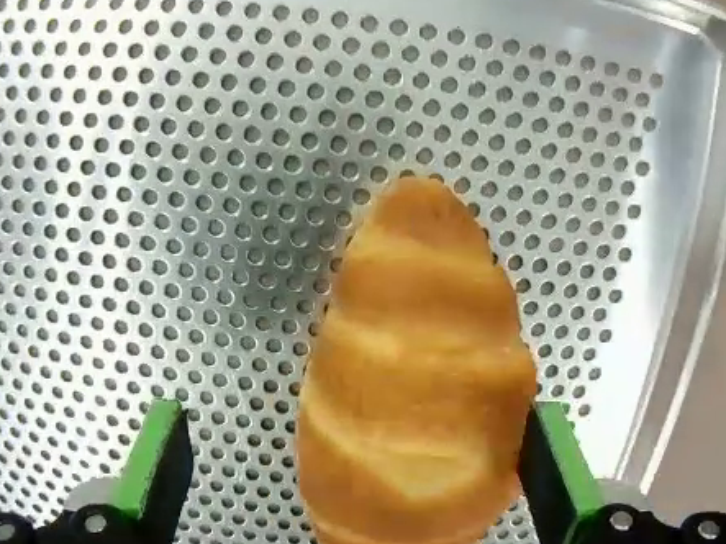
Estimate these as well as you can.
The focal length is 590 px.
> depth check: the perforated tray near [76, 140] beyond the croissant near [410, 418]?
Yes.
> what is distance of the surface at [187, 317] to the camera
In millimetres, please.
About 175 millimetres.
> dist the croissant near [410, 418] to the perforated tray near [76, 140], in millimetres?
About 124 millimetres.
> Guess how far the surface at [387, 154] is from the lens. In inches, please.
About 6.4 inches.
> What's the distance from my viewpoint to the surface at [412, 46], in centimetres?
About 15.6 centimetres.
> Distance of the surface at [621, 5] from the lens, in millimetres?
About 151 millimetres.
